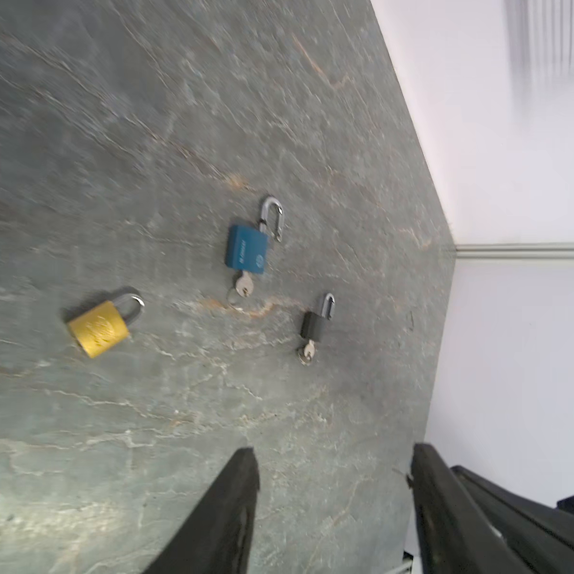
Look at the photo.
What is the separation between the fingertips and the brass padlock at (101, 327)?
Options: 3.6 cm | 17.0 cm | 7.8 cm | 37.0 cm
17.0 cm
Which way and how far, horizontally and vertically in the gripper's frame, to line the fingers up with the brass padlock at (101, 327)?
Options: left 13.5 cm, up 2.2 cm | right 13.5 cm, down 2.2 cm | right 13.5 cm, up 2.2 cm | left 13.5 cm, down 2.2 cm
left 13.5 cm, down 2.2 cm
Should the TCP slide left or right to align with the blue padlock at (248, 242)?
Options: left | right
left
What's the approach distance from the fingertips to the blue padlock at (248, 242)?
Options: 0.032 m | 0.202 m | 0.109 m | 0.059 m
0.202 m
